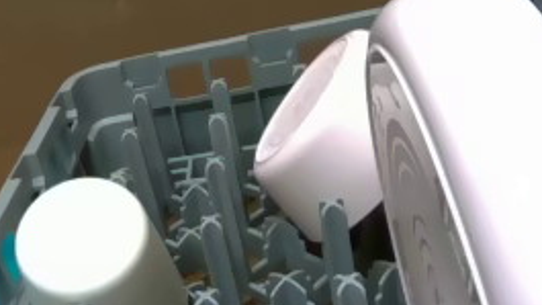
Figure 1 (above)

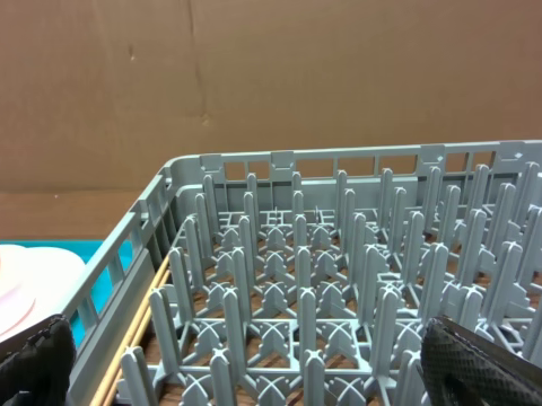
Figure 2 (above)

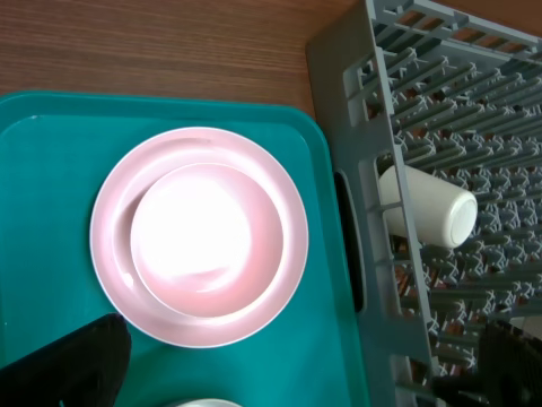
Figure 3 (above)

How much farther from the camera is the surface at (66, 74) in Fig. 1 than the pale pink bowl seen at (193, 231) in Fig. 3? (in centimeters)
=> 28.7 centimeters.
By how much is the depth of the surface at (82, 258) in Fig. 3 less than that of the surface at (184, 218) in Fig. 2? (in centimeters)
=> 18.7 centimeters.
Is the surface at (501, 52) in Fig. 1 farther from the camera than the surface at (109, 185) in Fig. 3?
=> No.
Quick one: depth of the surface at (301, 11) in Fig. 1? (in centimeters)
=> 58.9 centimeters.
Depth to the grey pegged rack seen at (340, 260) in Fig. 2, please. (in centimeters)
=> 41.0 centimeters.
